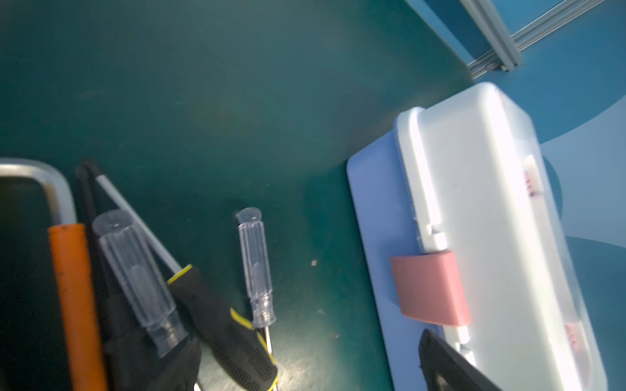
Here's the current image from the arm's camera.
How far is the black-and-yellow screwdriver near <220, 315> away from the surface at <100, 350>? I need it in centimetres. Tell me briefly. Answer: Estimated: 5.2 cm.
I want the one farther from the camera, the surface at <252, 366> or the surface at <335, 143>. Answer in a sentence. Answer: The surface at <335, 143> is the farther one.
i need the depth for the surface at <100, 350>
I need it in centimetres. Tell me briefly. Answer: 9.9 cm or so.
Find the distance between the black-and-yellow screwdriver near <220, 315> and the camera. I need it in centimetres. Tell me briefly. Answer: 12.3 cm from the camera.
